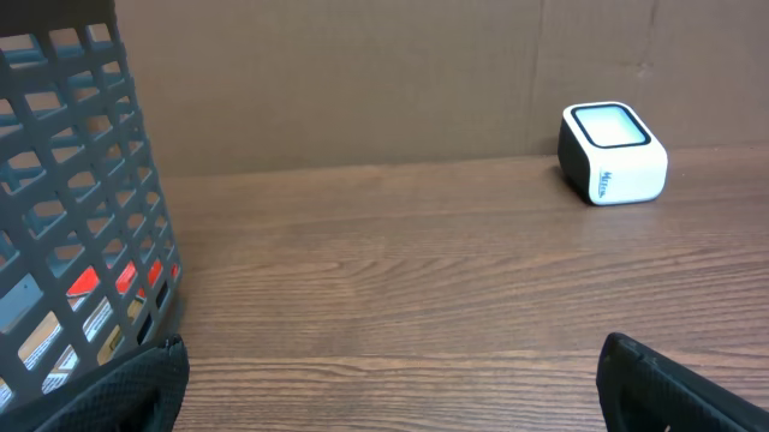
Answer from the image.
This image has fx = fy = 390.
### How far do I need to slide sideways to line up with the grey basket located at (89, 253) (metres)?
0.16 m left, roughly.

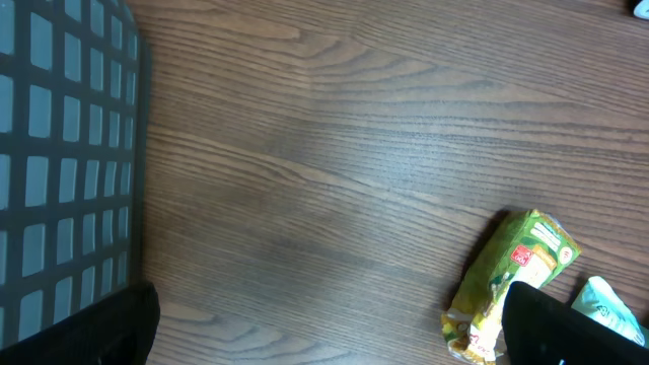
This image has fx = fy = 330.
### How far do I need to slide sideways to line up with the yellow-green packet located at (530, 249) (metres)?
0.16 m right, roughly.

